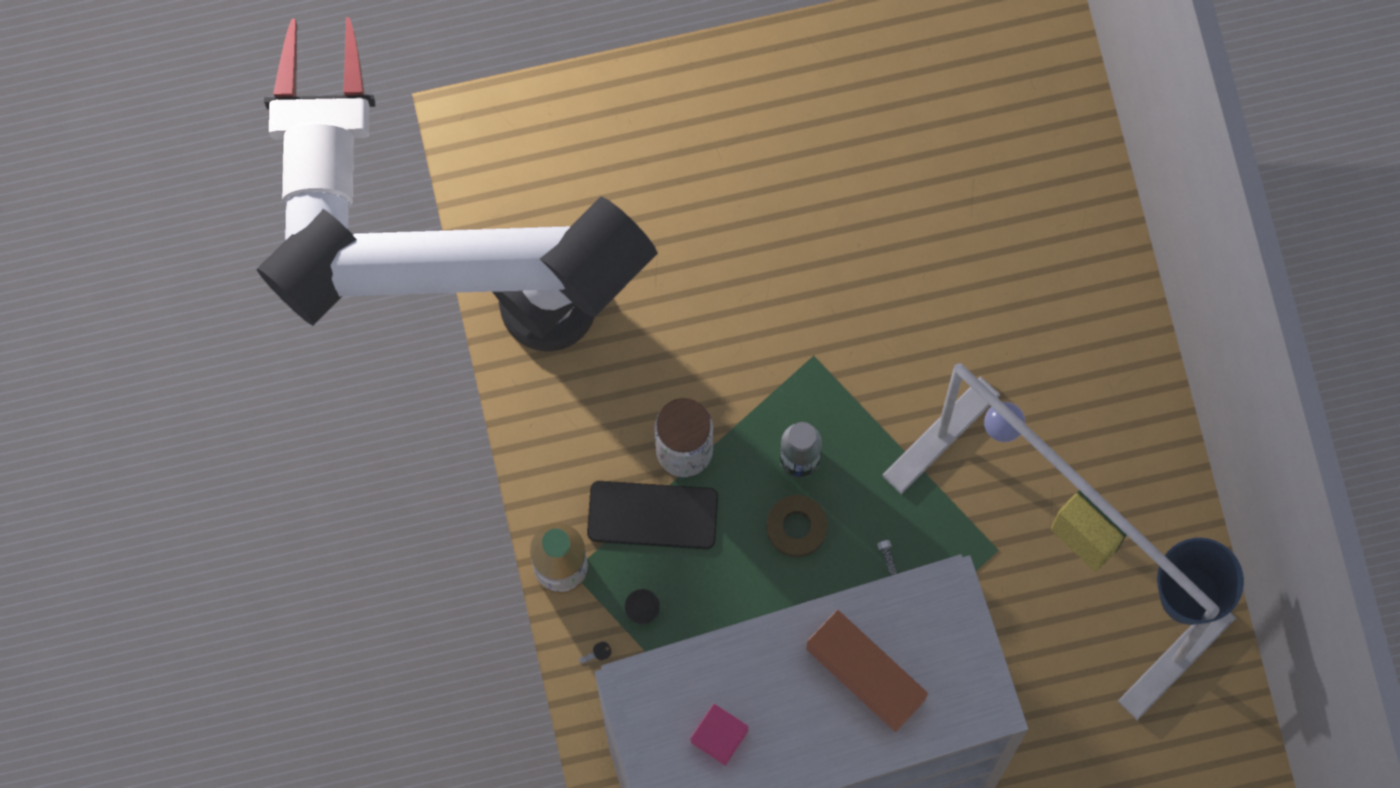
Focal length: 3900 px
Operator: What distance separates the ball at pixel (1002, 425) from the camera?
Robot: 4.08 metres
Operator: Give me the range from the camera to the sponge at pixel (1087, 531).
Robot: 4.05 metres
Operator: Along the optical axis, what's the offset from the cup at pixel (1206, 575) to point (352, 221)?
Robot: 1.28 metres
Operator: For my depth test, please say which of point (708, 714) and point (497, 500) is the farther object.
Robot: point (497, 500)
